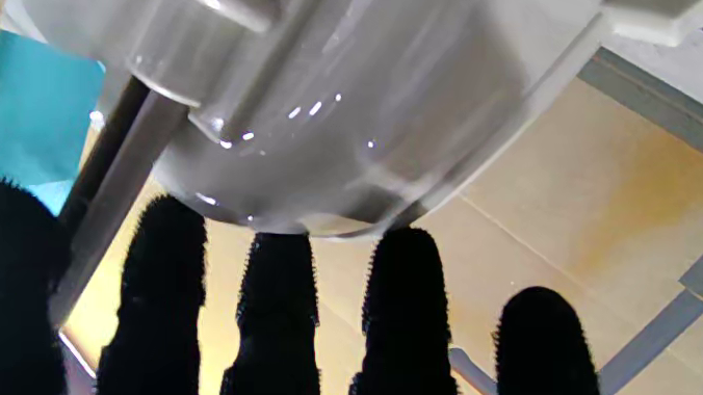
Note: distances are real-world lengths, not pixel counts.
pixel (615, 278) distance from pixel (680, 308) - 0.027 metres
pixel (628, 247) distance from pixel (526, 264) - 0.044 metres
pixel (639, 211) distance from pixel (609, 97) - 0.053 metres
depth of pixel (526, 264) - 0.294 metres
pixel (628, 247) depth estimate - 0.278 metres
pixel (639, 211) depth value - 0.276 metres
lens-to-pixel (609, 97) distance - 0.275 metres
